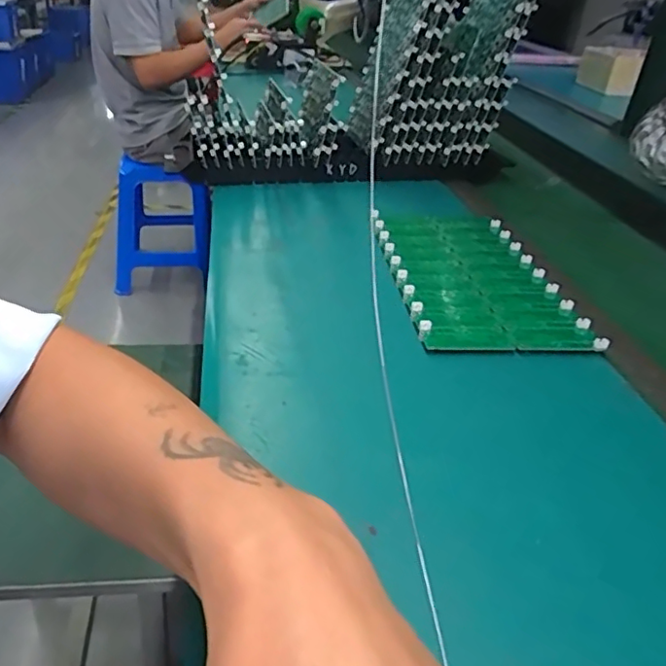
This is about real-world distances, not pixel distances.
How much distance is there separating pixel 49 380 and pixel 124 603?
849 mm

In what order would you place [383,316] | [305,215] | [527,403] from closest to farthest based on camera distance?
[527,403]
[383,316]
[305,215]

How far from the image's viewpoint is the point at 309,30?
1.406 metres

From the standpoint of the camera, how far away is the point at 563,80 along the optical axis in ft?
5.309

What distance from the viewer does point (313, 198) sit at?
70.3 cm

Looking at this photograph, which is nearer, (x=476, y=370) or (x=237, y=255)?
(x=476, y=370)

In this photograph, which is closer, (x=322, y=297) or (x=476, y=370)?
(x=476, y=370)

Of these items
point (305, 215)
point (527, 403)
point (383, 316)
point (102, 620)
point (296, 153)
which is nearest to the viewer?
point (527, 403)

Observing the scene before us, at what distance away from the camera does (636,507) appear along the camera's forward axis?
0.351 metres

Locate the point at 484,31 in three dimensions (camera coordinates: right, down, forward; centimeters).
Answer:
(19.0, -37.9, 73.0)

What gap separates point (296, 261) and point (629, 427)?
0.307 metres

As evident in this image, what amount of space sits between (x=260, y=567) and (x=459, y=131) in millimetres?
681

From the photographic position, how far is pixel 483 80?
713mm

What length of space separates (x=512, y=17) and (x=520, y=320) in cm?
41.2

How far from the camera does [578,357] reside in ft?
1.526

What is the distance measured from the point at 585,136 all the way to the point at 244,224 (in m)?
0.781

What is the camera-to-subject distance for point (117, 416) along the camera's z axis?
249 millimetres

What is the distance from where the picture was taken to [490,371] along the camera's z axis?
1.450 feet

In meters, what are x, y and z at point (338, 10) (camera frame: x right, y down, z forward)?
(0.017, -0.905, 1.580)

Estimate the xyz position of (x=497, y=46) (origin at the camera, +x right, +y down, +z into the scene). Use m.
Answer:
(0.200, -0.352, 0.713)

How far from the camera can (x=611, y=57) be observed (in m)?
1.438

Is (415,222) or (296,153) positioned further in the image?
(296,153)

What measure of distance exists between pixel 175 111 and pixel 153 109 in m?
0.067
